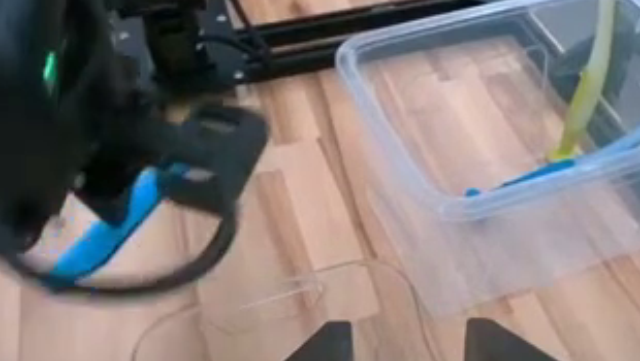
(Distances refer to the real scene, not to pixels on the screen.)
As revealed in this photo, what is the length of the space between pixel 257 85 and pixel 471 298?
0.33 m

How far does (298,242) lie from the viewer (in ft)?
1.84

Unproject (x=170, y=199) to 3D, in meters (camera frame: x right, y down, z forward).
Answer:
(-0.065, 0.008, 0.294)

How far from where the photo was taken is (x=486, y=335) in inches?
3.73

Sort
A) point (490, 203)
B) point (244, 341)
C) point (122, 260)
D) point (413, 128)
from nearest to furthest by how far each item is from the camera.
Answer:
point (490, 203) → point (244, 341) → point (122, 260) → point (413, 128)

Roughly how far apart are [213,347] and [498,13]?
0.34 metres

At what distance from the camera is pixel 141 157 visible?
29.7cm

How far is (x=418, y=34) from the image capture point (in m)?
0.52

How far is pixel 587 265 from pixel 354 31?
1.234ft

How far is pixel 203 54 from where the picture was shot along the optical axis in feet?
2.25

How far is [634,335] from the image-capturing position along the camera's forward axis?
1.576ft

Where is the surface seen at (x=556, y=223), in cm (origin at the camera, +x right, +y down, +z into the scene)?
(16.3, 3.0, 45.3)

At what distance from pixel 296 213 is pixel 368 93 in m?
0.16

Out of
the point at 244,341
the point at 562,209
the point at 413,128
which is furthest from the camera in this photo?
the point at 413,128

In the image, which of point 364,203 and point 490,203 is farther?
point 364,203

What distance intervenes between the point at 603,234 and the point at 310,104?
31.7cm

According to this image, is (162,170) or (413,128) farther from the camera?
(413,128)

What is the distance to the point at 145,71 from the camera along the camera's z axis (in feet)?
2.27

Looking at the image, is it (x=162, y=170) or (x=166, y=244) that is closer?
(x=162, y=170)

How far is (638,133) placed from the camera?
462 millimetres

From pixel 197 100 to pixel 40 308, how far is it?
0.26 metres

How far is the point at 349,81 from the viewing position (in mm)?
475

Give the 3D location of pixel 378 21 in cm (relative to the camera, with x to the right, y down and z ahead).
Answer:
(6.8, -17.9, 77.0)
